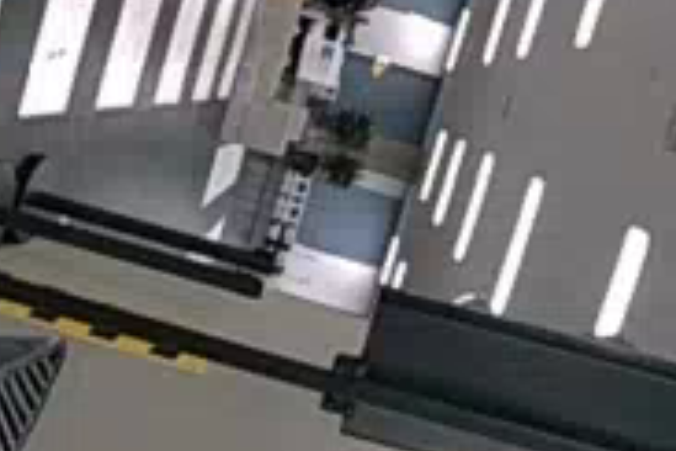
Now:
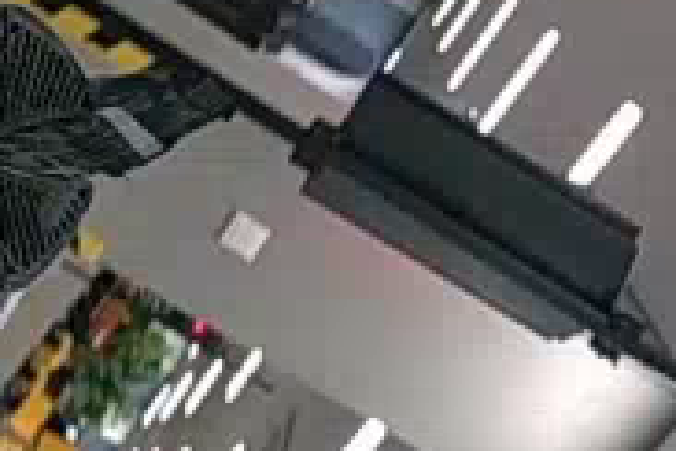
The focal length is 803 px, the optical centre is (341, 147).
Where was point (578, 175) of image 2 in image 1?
[607, 320]
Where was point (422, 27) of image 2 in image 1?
[412, 207]
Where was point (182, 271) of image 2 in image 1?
out of view
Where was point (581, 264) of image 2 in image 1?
[644, 425]
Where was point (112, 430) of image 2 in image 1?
out of view
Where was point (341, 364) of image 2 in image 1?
out of view
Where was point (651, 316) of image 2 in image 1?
out of view
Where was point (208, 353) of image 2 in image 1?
out of view
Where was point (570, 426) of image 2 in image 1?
out of view
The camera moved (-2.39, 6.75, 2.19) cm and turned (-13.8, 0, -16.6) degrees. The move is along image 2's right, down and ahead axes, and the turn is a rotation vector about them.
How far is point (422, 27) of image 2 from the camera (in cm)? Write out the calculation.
Match in image 1: (412, 207)
Lens distortion: small
Without the rotation = (412, 207) rotated by (13.8, 0, 16.6) degrees = (420, 33)
Disparity in y = 33 - 27 = 6 px, too small to triangulate
Estimated depth: about 925.5 cm
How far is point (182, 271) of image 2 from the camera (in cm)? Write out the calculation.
Match in image 1: out of view, so can't triangulate
Estimated depth: about 244.6 cm
